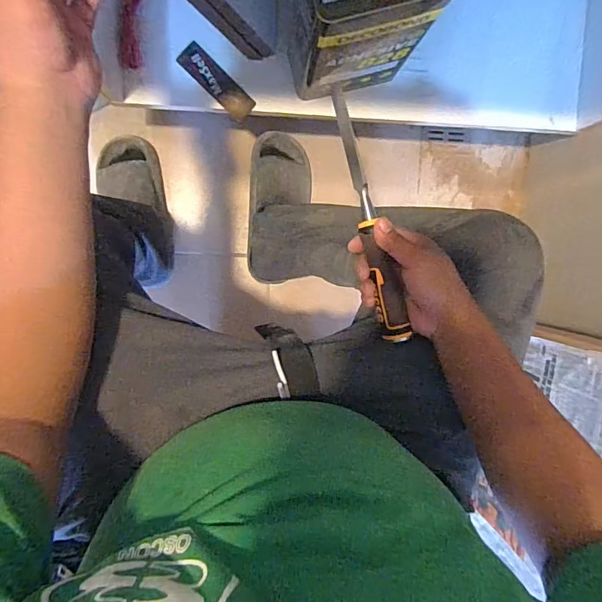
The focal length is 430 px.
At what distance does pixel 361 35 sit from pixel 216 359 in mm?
410

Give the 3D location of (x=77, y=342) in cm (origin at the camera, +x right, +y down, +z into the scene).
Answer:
(-17.4, 3.2, 33.5)

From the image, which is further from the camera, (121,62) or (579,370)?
(121,62)

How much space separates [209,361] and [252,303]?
49.0cm

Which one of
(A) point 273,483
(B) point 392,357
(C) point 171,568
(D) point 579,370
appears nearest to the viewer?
(C) point 171,568

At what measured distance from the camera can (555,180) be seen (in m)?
0.809

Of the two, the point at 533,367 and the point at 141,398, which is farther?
the point at 533,367

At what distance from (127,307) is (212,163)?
54.5 cm

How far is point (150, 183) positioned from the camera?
81.0 cm

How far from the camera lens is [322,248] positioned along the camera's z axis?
70.6 centimetres

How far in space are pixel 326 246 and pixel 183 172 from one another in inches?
14.51

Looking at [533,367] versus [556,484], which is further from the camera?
[533,367]

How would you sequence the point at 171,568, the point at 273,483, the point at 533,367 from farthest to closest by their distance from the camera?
1. the point at 533,367
2. the point at 273,483
3. the point at 171,568

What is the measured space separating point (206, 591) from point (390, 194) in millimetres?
798

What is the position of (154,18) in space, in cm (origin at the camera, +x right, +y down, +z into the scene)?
(-23.0, -44.2, 67.2)

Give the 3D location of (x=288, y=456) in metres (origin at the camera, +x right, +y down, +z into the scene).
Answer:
(-0.009, 0.110, 0.305)

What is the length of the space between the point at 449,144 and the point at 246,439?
80.2cm

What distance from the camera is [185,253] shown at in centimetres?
85.0

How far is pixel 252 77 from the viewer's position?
768 millimetres

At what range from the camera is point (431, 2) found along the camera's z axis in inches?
18.96

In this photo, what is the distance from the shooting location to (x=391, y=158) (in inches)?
34.90

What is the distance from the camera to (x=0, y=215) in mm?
303

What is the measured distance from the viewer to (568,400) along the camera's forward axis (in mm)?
582
